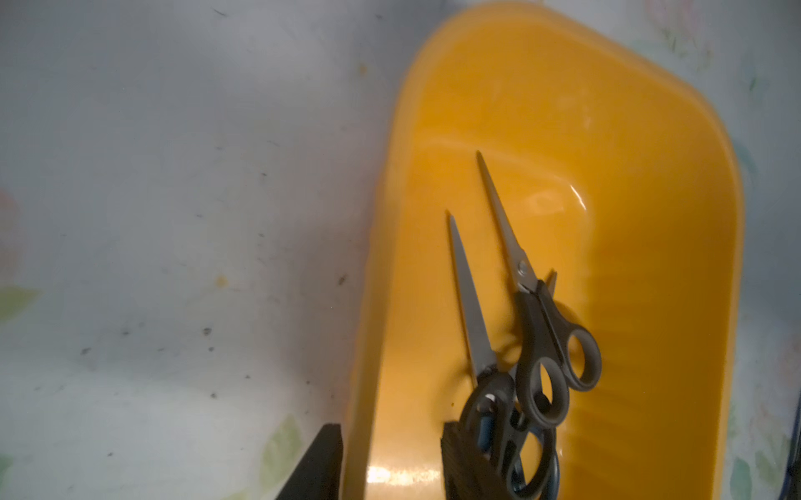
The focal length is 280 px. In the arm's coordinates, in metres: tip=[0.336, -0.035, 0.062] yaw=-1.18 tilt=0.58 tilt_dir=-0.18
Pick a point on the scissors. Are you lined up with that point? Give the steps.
Scissors: at (549, 330)
Where the gripper would land: (362, 373)
Gap right in the picture: about 0.097 m
Gap up in the picture: about 0.017 m
Picture right, in the arm's axes = (cos(yaw), sin(yaw)) = (cos(-1.18), sin(-1.18)) = (0.381, -0.925)
Picture up, in the arm's axes = (-sin(yaw), cos(yaw)) = (0.925, 0.381)
Move = gap right * picture right + gap up * picture up = 0.097 * (0.381, -0.925) + 0.017 * (0.925, 0.381) = (0.053, -0.083) m
Target = tip + move = (0.336, -0.035) + (0.053, -0.083) = (0.389, -0.118) m
Distance to move = sqrt(0.053^2 + (-0.083)^2) = 0.098 m
Lined up (within 0.02 m)? 0.098 >= 0.02, so no
